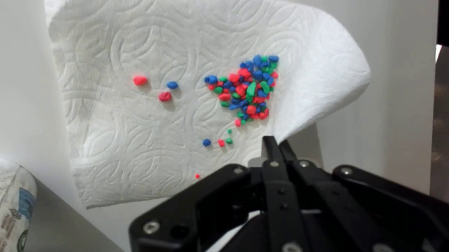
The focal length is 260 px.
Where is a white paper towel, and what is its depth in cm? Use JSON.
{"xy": [180, 40], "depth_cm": 18.2}
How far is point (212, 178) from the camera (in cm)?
11.4
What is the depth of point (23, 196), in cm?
18.0
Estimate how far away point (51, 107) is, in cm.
18.3
